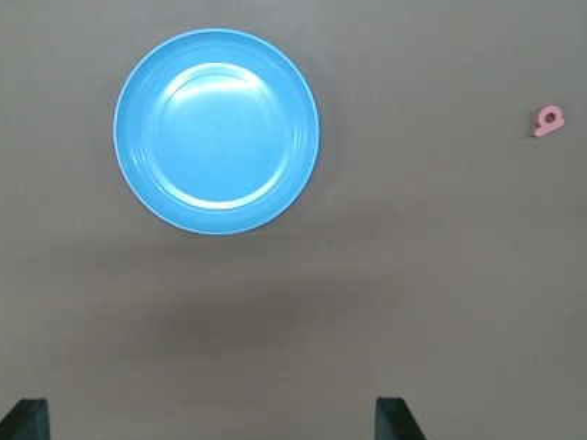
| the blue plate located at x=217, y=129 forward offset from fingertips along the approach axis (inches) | 15.4 |
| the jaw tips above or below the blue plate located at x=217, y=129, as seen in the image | below |
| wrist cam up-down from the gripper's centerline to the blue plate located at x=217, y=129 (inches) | 3.9 up |
